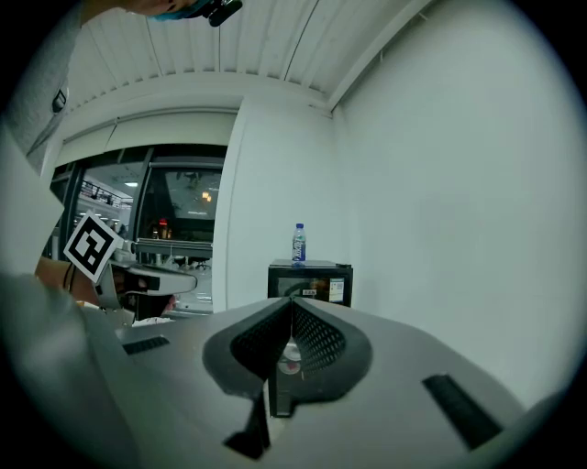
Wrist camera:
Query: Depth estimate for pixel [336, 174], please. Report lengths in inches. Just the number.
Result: 47.7
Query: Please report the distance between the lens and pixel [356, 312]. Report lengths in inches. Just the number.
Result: 3.2
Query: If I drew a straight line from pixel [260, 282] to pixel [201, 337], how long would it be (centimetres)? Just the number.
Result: 95.5
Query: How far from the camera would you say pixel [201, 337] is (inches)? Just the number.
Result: 1.9
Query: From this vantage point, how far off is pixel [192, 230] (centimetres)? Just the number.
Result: 109.0
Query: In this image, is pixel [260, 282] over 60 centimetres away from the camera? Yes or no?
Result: Yes.
